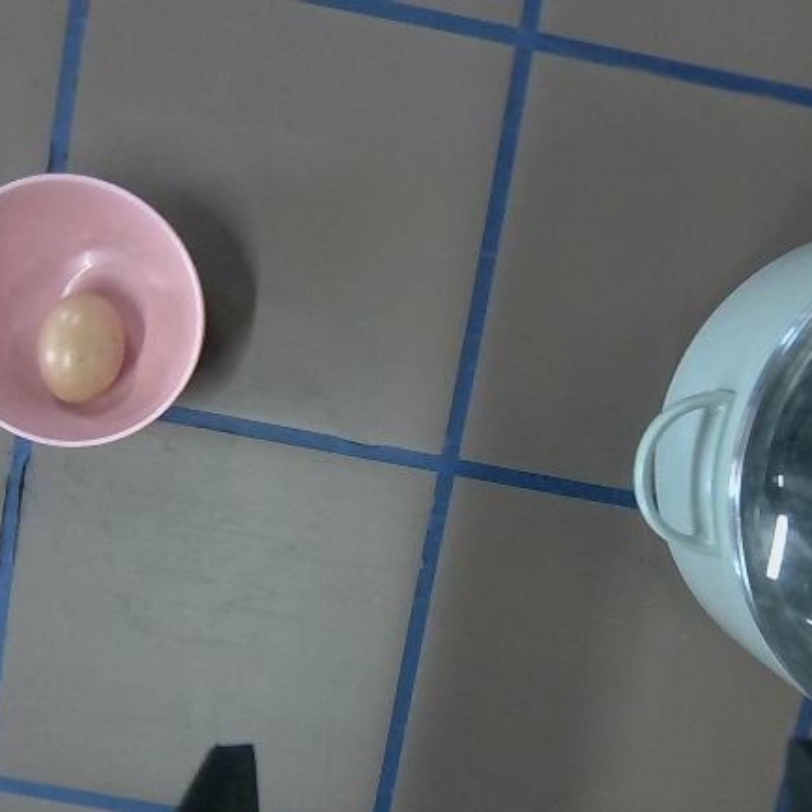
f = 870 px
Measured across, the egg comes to 44 mm.
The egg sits 457 mm from the camera.
